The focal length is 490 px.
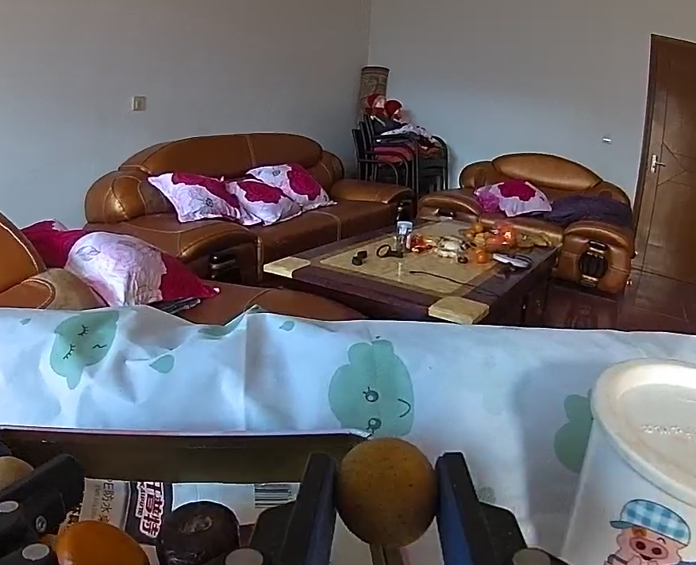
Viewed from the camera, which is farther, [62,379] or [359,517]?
[62,379]

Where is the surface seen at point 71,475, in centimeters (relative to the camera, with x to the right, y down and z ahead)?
(-9.4, 6.1, 13.5)

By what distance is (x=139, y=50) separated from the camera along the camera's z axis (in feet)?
8.16

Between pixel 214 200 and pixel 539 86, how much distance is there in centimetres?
298.6

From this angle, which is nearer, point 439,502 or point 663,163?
point 439,502

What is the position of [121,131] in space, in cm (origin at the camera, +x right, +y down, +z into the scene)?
(-132.0, -90.8, 254.6)

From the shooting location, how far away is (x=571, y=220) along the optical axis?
3149mm

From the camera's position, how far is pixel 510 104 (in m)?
3.92

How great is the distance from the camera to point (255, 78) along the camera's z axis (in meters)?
3.34

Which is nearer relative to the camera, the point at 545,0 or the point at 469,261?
the point at 469,261

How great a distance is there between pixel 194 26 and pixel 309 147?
129.7cm

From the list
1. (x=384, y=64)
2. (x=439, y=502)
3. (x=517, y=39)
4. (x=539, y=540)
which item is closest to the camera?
(x=439, y=502)

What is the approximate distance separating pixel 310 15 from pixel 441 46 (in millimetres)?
1237

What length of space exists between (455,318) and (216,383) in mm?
1164

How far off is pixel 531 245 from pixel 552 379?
2.02 m

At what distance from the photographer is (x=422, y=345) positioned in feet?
0.86

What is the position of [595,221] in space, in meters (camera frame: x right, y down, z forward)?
(1.659, -0.453, 2.988)

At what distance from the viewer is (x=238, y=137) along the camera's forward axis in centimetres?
308.7

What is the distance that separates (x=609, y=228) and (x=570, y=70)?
1.64 m

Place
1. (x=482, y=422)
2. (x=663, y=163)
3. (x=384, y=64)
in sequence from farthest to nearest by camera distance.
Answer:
(x=384, y=64) → (x=663, y=163) → (x=482, y=422)

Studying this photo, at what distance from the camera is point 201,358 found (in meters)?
0.25

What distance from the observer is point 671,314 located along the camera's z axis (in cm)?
282.3

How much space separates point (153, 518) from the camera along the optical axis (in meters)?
0.20
